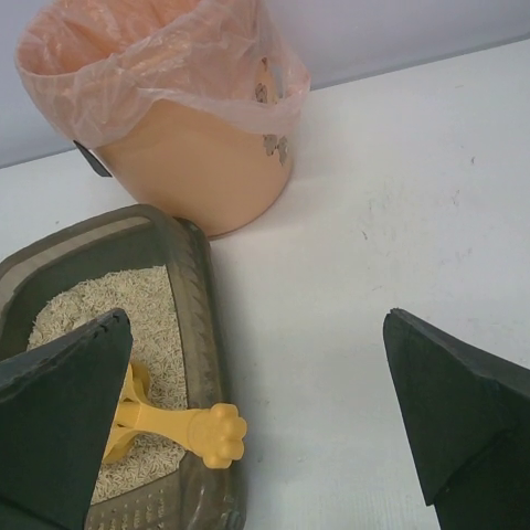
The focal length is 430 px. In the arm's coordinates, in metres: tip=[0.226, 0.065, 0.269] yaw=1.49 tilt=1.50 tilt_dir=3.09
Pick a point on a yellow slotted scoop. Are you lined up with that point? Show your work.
Yellow slotted scoop: pixel (212, 433)
Spot straight below the gripper: (355, 462)
Gap right in the picture ≈ -0.076 m
Gap up in the picture ≈ 0.001 m
Picture right, in the arm's axes = (cos(yaw), sin(yaw)) = (cos(1.49), sin(1.49)) = (0.081, 0.997)
Picture up, in the arm's axes = (-sin(yaw), cos(yaw)) = (-0.997, 0.081)
Move = gap right × picture right + gap up × picture up = -0.076 × (0.081, 0.997) + 0.001 × (-0.997, 0.081) = (-0.007, -0.076) m
New position = tip + move = (0.226, 0.065) + (-0.007, -0.076) = (0.219, -0.011) m
Distance to move = √((-0.007)² + (-0.076)²) = 0.076 m
Lined up (within 0.02 m)? 0.076 ≥ 0.02, so no
